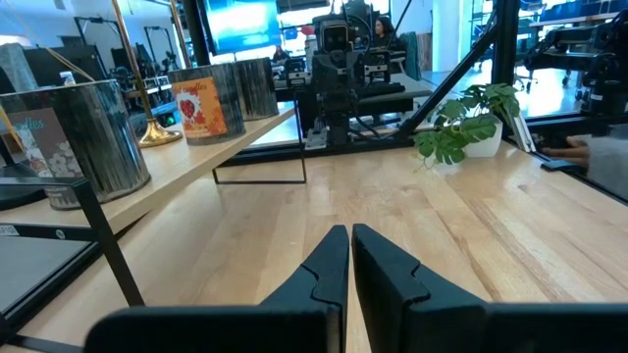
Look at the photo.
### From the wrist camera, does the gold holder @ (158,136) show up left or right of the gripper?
left

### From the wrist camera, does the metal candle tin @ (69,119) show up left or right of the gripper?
left

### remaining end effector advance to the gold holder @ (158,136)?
roughly 13 inches

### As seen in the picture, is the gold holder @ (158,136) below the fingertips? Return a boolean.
false

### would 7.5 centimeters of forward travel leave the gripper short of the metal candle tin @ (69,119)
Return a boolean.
true

